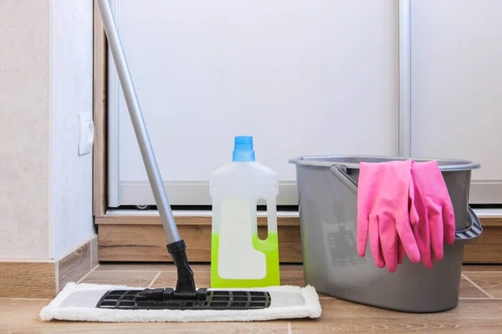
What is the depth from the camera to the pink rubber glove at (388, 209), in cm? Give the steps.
Edge pixels: (386, 162), (391, 272)
Actual size parallel to the image plane: about 17.4 cm
Size in the image = sqrt((391 - 386)^2 + (272 - 162)^2) = 110 px
Focal length: about 580 px
Depth = focal length * actual size / size in the image = 580 * 17.4 / 110 = 91.7 cm
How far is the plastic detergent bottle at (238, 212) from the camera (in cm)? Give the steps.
Edge pixels: (242, 135), (245, 287)
Actual size parallel to the image plane: about 31.3 cm
Size in the image = sqrt((245 - 242)^2 + (287 - 135)^2) = 152 px
Depth = focal length * actual size / size in the image = 580 * 31.3 / 152 = 119.4 cm
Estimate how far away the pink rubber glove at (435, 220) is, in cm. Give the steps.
Edge pixels: (428, 160), (432, 266)
Actual size parallel to the image plane: about 16.7 cm
Size in the image = sqrt((432 - 428)^2 + (266 - 160)^2) = 106 px
Depth = focal length * actual size / size in the image = 580 * 16.7 / 106 = 91.4 cm
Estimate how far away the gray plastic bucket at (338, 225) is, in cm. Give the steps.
Edge pixels: (300, 231), (482, 231)
Actual size parallel to the image plane: about 32.6 cm
Size in the image = 482 - 300 = 182 px
Depth = focal length * actual size / size in the image = 580 * 32.6 / 182 = 103.9 cm
